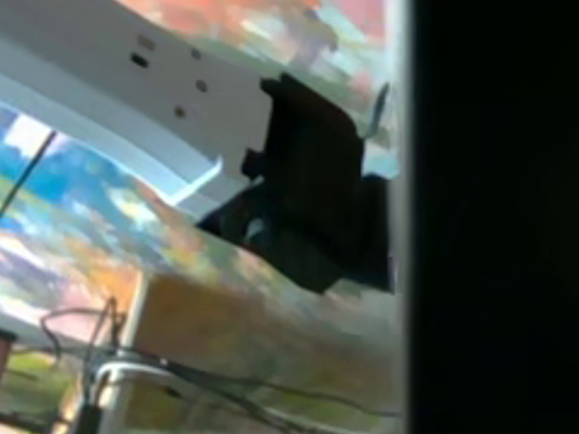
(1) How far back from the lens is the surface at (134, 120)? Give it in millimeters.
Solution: Approximately 350 mm.
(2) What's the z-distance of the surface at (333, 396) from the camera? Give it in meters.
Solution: Approximately 2.00 m.
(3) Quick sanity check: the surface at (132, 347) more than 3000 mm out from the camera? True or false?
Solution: False.
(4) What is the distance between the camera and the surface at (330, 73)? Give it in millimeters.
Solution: Approximately 1160 mm.
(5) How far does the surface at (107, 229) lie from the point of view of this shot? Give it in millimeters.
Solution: Approximately 1583 mm.
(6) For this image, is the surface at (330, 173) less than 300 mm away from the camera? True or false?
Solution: False.
